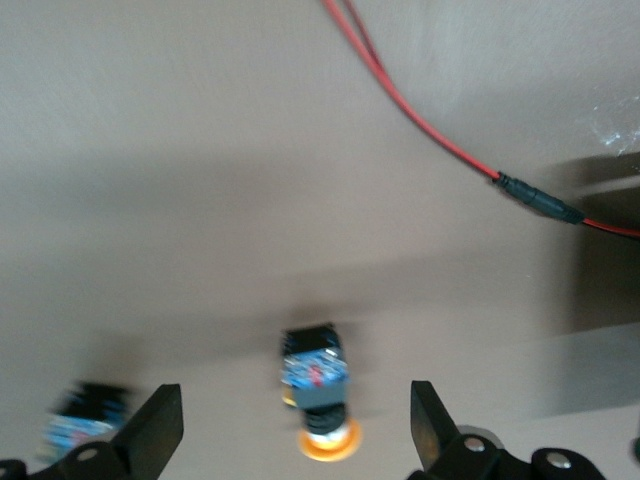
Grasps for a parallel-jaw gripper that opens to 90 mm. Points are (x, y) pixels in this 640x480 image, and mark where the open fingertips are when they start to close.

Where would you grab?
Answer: [[272, 392], [361, 375]]

